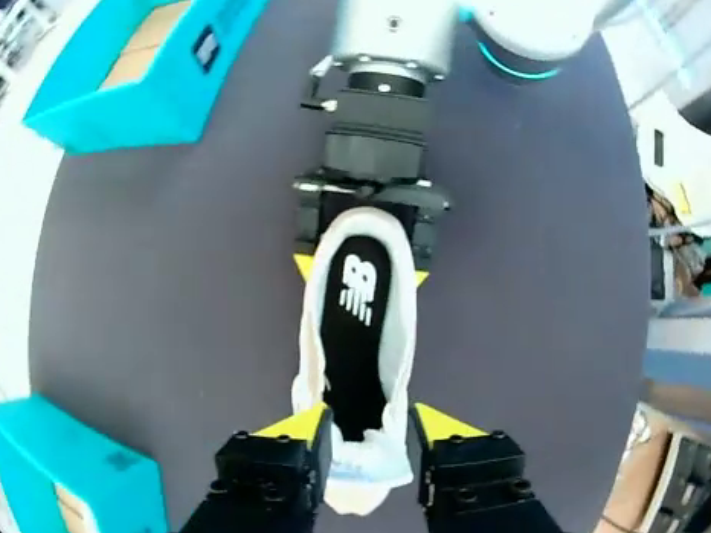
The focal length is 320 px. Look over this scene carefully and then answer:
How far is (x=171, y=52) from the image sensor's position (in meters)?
0.246

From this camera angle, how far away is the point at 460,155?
0.350 meters

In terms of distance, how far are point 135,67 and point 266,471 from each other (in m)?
0.633

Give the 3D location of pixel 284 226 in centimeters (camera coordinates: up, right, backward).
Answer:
(4.3, -7.6, -34.1)

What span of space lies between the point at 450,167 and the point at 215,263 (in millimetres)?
286

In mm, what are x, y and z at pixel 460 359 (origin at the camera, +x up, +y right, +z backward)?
(-97, 109, -317)

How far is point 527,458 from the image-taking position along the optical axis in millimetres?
295

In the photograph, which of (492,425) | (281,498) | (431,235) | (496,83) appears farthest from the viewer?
(496,83)

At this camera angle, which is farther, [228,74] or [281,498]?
[228,74]

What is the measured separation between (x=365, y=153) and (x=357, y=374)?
19.0 cm

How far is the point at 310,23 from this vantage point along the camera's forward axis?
1.275 ft

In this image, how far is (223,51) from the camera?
343 millimetres

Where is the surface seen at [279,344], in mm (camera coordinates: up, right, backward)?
(-80, -79, -323)

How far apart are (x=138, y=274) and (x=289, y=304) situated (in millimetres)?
206

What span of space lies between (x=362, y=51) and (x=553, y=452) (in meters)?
0.459

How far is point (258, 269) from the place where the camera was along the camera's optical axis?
33.5cm

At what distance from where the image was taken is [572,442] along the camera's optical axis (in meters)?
0.295

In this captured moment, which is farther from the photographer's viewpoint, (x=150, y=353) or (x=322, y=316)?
(x=150, y=353)

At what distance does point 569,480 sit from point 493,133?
0.467 m

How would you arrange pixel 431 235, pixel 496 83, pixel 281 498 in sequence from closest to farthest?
pixel 281 498 < pixel 431 235 < pixel 496 83

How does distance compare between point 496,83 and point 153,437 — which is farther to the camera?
point 496,83

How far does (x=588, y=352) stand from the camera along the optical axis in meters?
0.312

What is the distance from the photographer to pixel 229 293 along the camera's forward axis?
332 millimetres
